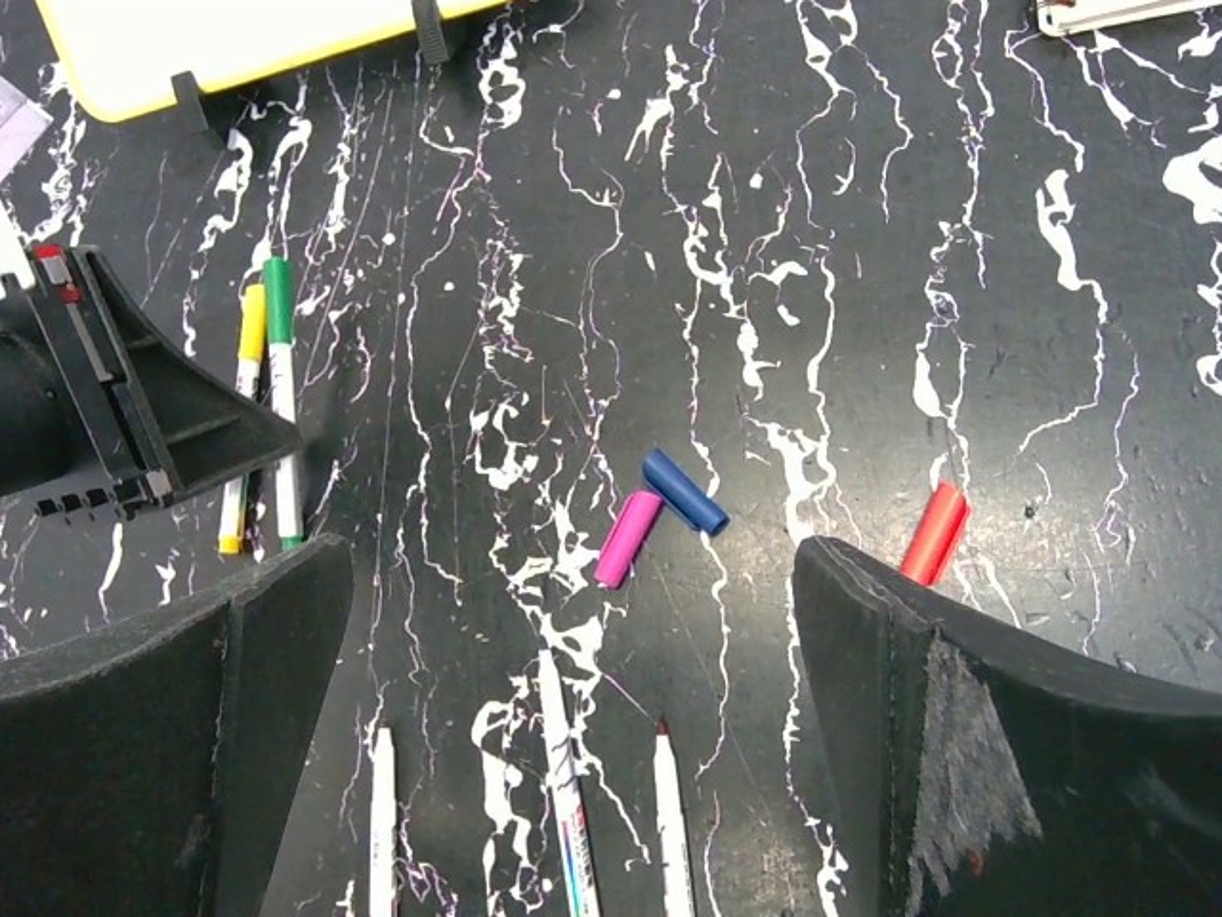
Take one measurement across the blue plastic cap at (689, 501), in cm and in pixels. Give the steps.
Physical size ≈ 4.2 cm
Endpoints: (645, 458), (718, 530)
Apparent size = √((718 − 645)² + (530 − 458)²) = 103 px
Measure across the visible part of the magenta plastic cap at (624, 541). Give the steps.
Physical size ≈ 4.2 cm
Endpoints: (603, 584), (650, 492)
Apparent size = √((650 − 603)² + (584 − 492)²) = 103 px
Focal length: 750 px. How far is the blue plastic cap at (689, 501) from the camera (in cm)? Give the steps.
Depth = focal length × physical size / apparent size = 750 × 4.2 / 103 = 30.6 cm
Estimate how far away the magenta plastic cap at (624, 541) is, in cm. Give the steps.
Depth = focal length × physical size / apparent size = 750 × 4.2 / 103 = 30.6 cm
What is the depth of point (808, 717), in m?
0.283
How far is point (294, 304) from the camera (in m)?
0.397
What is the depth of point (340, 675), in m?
0.341
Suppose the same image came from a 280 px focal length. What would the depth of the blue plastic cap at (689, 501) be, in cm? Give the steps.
Depth = focal length × physical size / apparent size = 280 × 4.2 / 103 = 11.4 cm
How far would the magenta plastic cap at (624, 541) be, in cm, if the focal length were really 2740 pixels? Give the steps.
Depth = focal length × physical size / apparent size = 2740 × 4.2 / 103 = 111.7 cm
